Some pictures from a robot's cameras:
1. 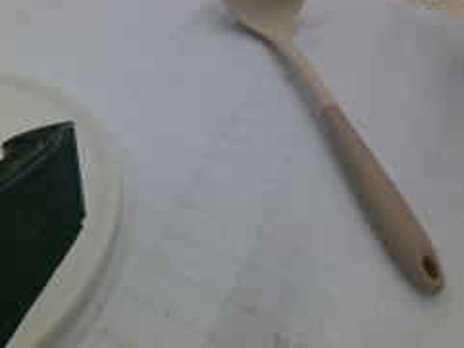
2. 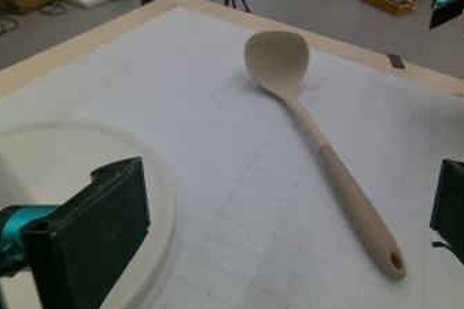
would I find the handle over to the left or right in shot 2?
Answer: right
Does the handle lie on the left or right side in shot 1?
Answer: right
